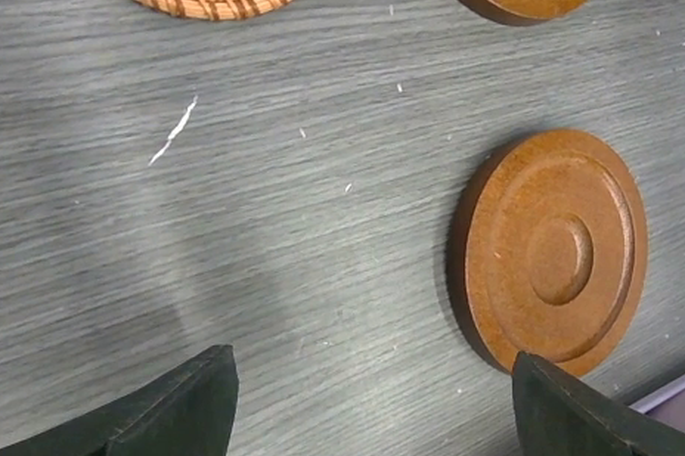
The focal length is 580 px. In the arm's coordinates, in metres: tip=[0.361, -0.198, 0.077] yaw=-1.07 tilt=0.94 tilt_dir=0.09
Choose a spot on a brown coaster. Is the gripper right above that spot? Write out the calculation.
Brown coaster: pixel (546, 258)
Going straight down, the gripper lands at: (290, 334)
Offset right in the picture ≈ 0.114 m
Offset up in the picture ≈ 0.028 m
Picture right, in the arm's axes = (cos(yaw), sin(yaw)) = (cos(-1.07), sin(-1.07)) = (0.480, -0.877)
Picture up, in the arm's axes = (-sin(yaw), cos(yaw)) = (0.877, 0.480)
Move = offset right · picture right + offset up · picture up = 0.114 · (0.480, -0.877) + 0.028 · (0.877, 0.480) = (0.079, -0.087) m
New position = tip + move = (0.361, -0.198) + (0.079, -0.087) = (0.440, -0.285) m
Distance to move = √(0.079² + (-0.087)²) = 0.118 m
Lined up (within 0.02 m)? 0.118 ≥ 0.02, so no
